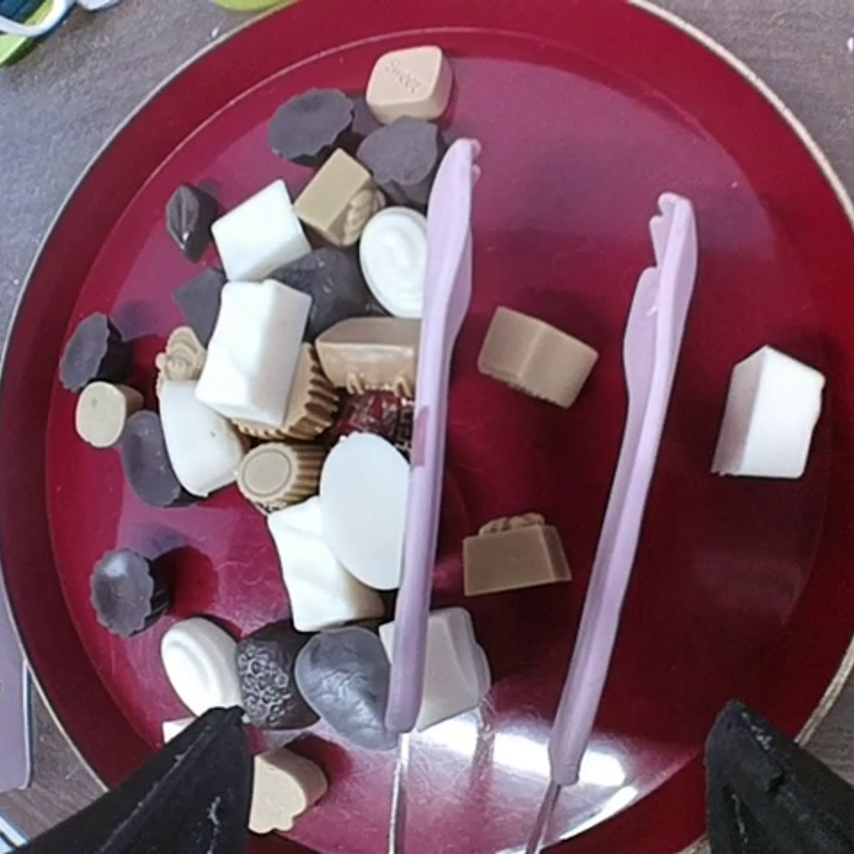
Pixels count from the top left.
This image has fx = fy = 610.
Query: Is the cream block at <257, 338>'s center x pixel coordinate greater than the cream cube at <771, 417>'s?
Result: no
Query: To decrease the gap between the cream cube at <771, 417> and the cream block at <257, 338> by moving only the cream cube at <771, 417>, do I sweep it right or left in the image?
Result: left
